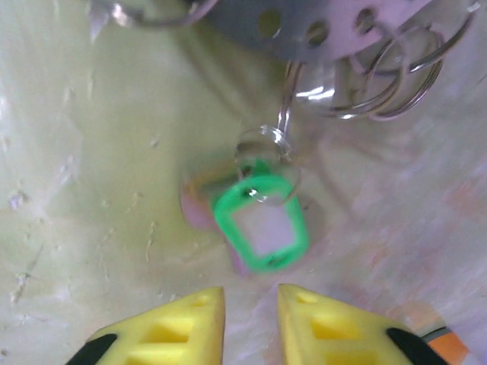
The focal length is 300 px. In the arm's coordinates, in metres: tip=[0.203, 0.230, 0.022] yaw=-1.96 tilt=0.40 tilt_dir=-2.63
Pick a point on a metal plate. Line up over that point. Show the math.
Metal plate: pixel (236, 18)
Going straight down, the gripper lands at: (238, 264)
Offset right in the image ≈ 0.002 m
Offset up in the image ≈ 0.077 m
Image right, in the arm's axes = (cos(yaw), sin(yaw)) = (cos(-1.96), sin(-1.96)) = (-0.379, -0.925)
Image up, in the arm's axes = (-sin(yaw), cos(yaw)) = (0.925, -0.379)
Move = offset right × image right + offset up × image up = 0.002 × (-0.379, -0.925) + 0.077 × (0.925, -0.379) = (0.070, -0.031) m
New position = tip + move = (0.203, 0.230) + (0.070, -0.031) = (0.273, 0.199) m
Distance to move = √(0.070² + (-0.031)²) = 0.077 m
Lined up to begin with (within 0.02 m)? 0.077 ≥ 0.02, so no
